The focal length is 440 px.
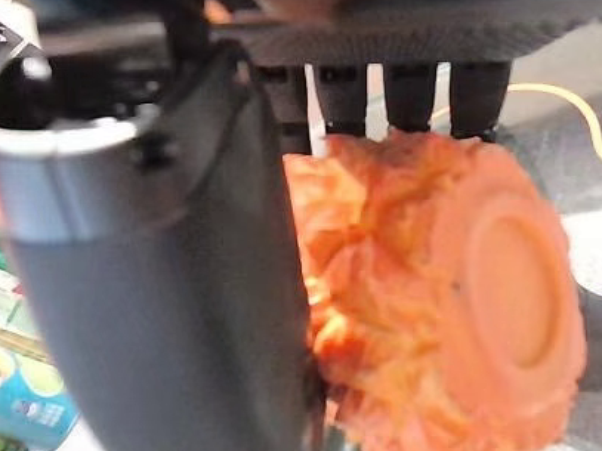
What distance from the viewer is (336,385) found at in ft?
0.299

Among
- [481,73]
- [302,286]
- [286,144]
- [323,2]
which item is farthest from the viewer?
[286,144]

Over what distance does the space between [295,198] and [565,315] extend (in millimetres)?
69

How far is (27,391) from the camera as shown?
0.379 meters

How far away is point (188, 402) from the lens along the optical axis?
68 millimetres

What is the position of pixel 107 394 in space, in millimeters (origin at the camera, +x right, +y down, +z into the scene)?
(-26, 23, 67)

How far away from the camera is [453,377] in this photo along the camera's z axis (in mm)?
85

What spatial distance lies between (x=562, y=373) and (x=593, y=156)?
14.0 centimetres

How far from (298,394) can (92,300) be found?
0.040 metres

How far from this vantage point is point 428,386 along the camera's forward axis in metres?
0.085

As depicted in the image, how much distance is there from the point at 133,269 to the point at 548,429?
8.7cm

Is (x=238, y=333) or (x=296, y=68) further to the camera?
(x=296, y=68)

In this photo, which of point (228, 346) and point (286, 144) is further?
point (286, 144)

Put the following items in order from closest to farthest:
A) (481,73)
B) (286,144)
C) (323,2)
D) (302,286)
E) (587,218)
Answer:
(323,2), (302,286), (481,73), (286,144), (587,218)

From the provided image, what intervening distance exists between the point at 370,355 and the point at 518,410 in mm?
32

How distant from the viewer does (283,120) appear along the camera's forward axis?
0.418ft

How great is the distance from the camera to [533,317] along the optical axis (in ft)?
0.308

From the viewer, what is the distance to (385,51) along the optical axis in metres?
0.078

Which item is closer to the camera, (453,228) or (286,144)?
(453,228)

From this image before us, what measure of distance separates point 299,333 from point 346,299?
0.62 inches

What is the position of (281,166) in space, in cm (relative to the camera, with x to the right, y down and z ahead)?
(-0.3, -0.9, 6.8)

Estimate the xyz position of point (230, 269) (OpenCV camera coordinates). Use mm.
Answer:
(-9, 6, 63)

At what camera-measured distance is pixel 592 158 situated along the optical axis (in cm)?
19.1
